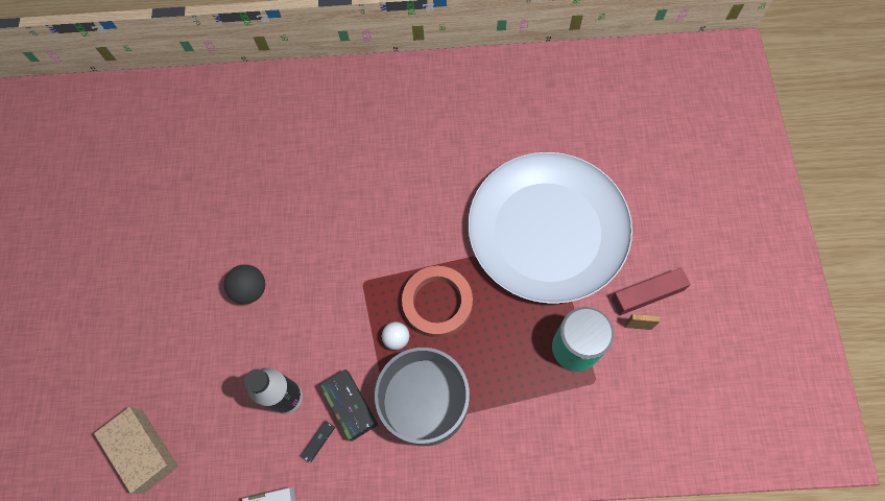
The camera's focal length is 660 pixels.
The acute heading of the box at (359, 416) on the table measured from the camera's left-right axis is 59 deg.
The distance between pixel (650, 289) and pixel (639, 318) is 6.1 cm.
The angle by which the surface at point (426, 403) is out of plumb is 90 deg.
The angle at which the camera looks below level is 70 deg.
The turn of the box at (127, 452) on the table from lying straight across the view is 50 deg.
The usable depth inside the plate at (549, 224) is 2.9 cm.
